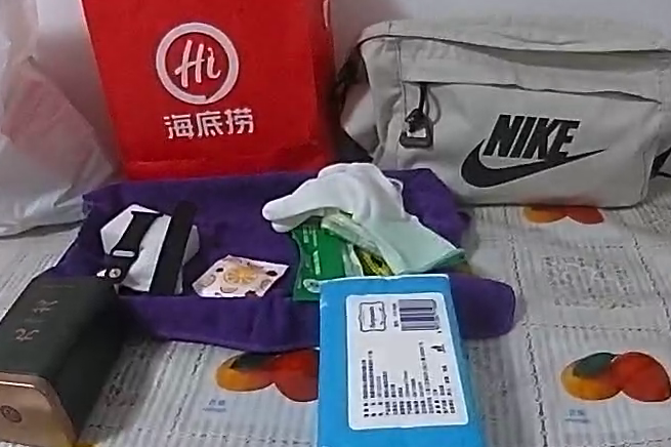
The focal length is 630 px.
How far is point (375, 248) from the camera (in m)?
0.490
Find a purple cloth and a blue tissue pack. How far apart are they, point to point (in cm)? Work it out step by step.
Purple cloth: at (270, 320), depth ≈ 45.0 cm
Blue tissue pack: at (402, 436), depth ≈ 32.0 cm
Difference in the image plane ≈ 9.8 cm
Depth difference = 45.0 - 32.0 = 13.0 cm
Straight-line distance = √(difference in the image plane² + depth difference²) = √(9.8² + 13.0²) = 16.3 cm
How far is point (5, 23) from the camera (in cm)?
50.2
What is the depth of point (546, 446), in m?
0.373
